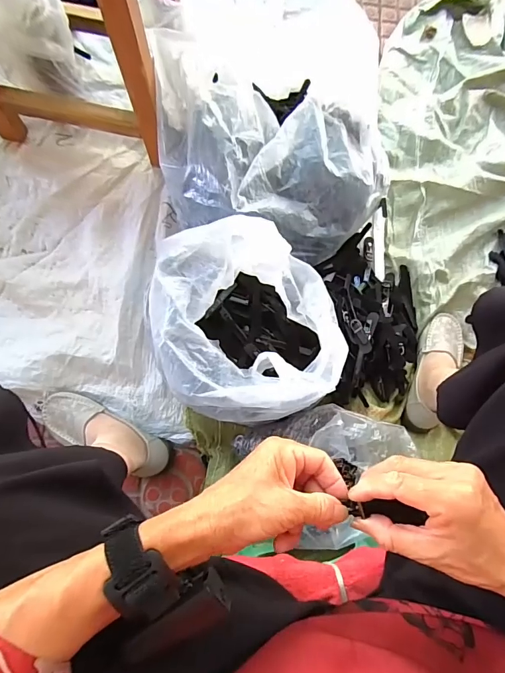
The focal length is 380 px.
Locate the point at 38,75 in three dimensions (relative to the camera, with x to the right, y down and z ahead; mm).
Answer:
(-341, -413, 688)

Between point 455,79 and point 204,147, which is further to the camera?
point 455,79

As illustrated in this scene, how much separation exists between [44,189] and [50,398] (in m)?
0.378

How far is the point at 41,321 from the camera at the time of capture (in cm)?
68.5

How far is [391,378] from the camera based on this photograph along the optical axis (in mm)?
640

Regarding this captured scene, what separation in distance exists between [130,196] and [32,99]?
0.200 m

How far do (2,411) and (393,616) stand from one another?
0.388 meters

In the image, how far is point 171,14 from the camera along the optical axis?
0.642 meters

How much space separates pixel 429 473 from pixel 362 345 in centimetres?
37.5

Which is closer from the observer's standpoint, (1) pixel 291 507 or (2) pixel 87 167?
(1) pixel 291 507

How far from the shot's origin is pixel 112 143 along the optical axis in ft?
2.546

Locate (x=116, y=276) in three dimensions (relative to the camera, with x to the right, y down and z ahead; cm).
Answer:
(-23.3, -9.9, 69.8)

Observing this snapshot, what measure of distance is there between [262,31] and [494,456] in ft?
3.007

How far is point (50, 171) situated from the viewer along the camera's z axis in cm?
75.2

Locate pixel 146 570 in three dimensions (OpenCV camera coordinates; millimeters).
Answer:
(-63, 141, 221)

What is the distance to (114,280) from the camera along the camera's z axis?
2.276 feet

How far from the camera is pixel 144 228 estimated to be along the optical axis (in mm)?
735

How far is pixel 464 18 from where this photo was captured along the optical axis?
0.854 m

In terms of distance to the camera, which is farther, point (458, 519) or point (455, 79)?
point (455, 79)

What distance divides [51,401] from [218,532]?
50.3 centimetres

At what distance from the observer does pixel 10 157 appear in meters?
0.762

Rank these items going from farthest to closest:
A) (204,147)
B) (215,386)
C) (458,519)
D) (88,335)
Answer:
(88,335), (204,147), (215,386), (458,519)

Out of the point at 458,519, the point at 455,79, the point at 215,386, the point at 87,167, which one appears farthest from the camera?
the point at 455,79
